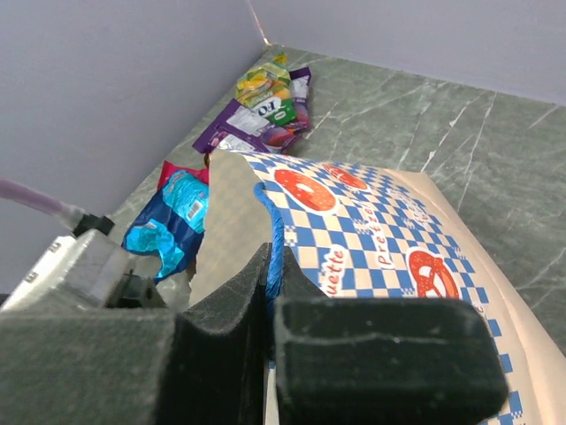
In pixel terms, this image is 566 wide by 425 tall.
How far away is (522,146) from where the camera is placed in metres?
0.53

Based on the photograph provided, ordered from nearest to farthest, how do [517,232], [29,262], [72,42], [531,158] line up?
[517,232] < [531,158] < [72,42] < [29,262]

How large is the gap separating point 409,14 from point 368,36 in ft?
0.35

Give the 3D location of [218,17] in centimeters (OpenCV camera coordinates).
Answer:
(-15.9, -43.2, 77.5)

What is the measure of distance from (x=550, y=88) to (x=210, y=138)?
0.57 metres

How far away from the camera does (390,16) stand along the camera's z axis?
614 millimetres

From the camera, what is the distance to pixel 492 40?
0.53 metres

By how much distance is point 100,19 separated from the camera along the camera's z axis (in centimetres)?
60.5

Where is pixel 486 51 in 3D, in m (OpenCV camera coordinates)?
(0.319, -0.255, 0.556)

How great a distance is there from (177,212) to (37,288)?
412 millimetres

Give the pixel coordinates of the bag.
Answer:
[379,229]

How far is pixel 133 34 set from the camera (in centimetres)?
65.4

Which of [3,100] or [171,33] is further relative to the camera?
[171,33]

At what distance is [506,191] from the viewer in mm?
496

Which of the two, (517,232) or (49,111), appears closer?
(517,232)

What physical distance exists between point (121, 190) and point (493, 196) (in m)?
0.71

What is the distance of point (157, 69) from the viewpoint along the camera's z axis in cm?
71.7

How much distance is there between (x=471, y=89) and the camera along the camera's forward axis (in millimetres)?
608
